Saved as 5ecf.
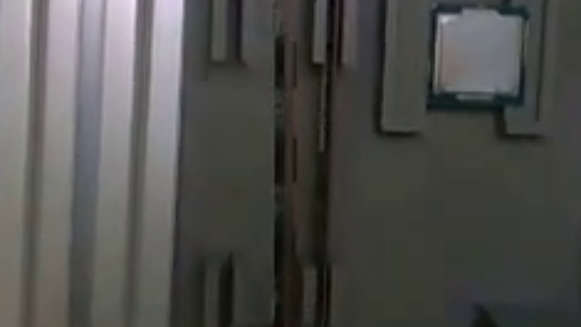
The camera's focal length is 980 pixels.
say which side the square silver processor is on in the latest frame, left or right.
Right.
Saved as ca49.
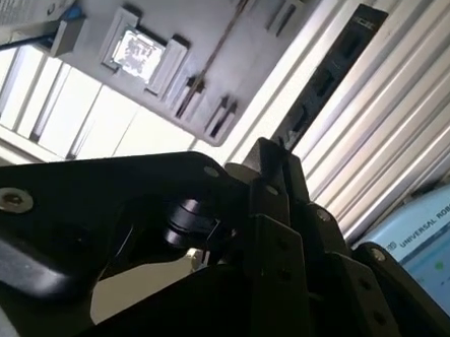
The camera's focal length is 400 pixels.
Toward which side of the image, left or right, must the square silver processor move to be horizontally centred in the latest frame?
Right.
